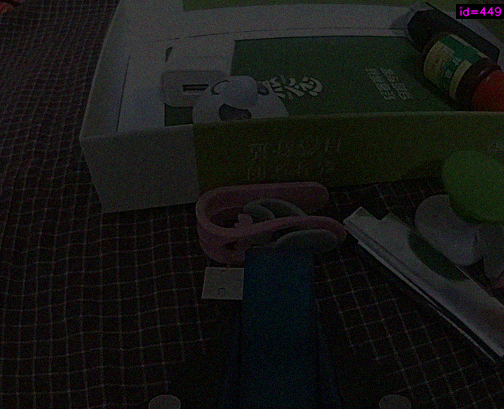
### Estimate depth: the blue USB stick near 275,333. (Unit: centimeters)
About 11.0 centimeters

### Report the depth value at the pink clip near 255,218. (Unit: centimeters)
About 14.2 centimeters

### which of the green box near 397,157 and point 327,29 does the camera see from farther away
Point 327,29

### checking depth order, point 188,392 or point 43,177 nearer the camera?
Point 188,392

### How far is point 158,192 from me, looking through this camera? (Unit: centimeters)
About 14.6 centimeters

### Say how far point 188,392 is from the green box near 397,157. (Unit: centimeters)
About 11.4 centimeters

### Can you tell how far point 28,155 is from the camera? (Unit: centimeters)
About 17.4 centimeters

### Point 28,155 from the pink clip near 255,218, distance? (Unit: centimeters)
About 11.4 centimeters

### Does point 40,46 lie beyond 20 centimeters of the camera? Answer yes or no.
Yes

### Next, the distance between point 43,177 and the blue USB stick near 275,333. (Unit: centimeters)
About 12.3 centimeters

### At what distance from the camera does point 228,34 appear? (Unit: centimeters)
About 24.5 centimeters

